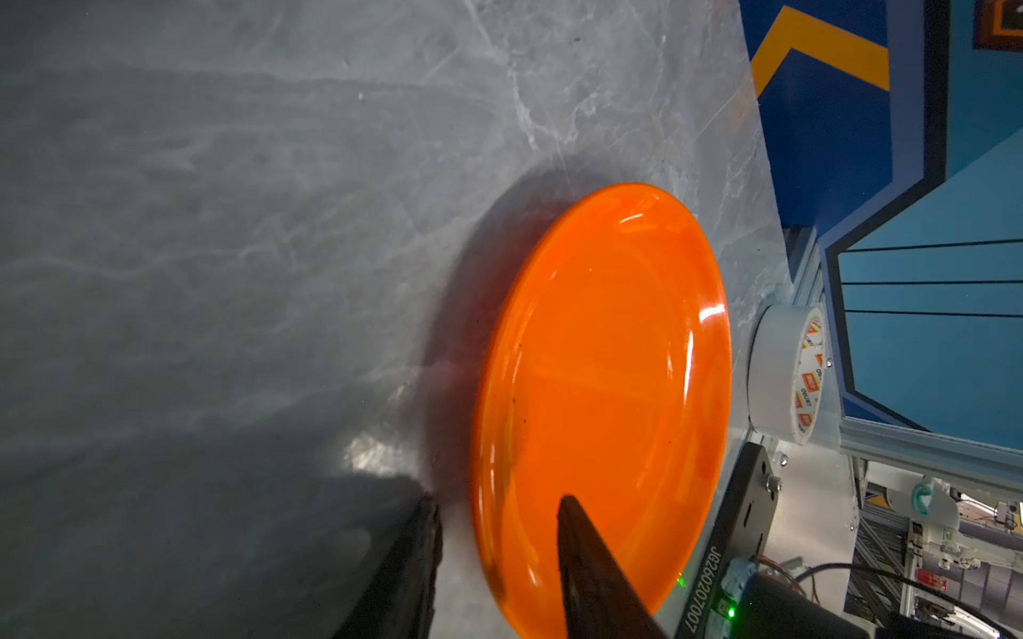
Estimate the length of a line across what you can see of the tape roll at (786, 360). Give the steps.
Actual span ≈ 8.4 cm
Edges: (775, 436), (797, 307)
Span in pixels = √((797 − 775)² + (436 − 307)²) = 131 px
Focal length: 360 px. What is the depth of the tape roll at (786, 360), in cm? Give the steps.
Distance = focal length × actual span / span in pixels = 360 × 8.4 / 131 = 23.1 cm
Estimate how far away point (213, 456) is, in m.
0.069
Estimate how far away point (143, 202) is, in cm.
6.1
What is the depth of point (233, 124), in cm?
6.8
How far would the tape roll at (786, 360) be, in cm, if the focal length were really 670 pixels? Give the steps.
Distance = focal length × actual span / span in pixels = 670 × 8.4 / 131 = 43.0 cm
